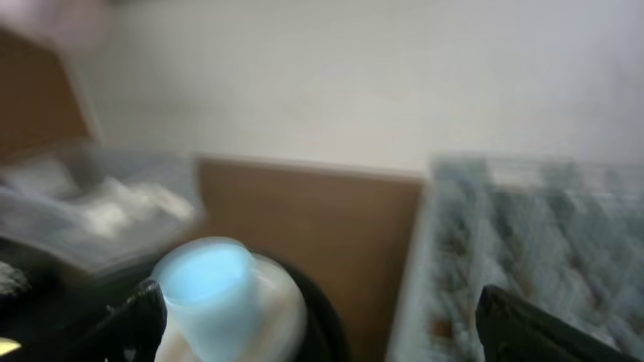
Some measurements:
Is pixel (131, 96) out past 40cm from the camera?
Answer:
yep
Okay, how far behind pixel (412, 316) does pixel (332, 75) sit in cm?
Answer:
Roughly 41.2cm farther from the camera.
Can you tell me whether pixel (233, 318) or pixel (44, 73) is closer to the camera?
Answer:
Looks like pixel (233, 318).
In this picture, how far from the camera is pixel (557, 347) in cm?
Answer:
I'd say 6.3cm.
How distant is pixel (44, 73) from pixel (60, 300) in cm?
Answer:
Close to 75.4cm.
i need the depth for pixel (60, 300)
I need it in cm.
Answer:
Its depth is about 37.2cm.
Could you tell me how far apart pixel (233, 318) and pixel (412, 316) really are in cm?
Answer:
roughly 14.5cm
